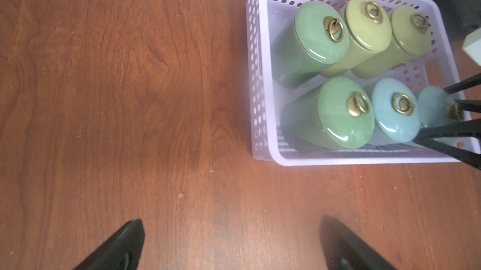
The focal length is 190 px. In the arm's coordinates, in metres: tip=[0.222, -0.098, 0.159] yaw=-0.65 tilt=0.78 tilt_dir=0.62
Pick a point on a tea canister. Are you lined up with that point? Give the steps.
Tea canister: pixel (433, 106)
Spot straight below the gripper: (198, 191)
Offset right in the picture ≈ 0.290 m
Offset up in the picture ≈ 0.100 m
Picture right, in the arm's axes = (cos(yaw), sin(yaw)) = (cos(-0.65), sin(-0.65)) = (0.796, -0.605)
Picture up, in the arm's axes = (-sin(yaw), cos(yaw)) = (0.605, 0.796)
Move = offset right × picture right + offset up × picture up = 0.290 × (0.796, -0.605) + 0.100 × (0.605, 0.796) = (0.291, -0.096) m
Goal = tip + move = (0.222, -0.098) + (0.291, -0.096) = (0.513, -0.194) m
Length of the move = √(0.291² + (-0.096)²) = 0.306 m
Lined up (within 0.02 m)? 0.306 ≥ 0.02, so no
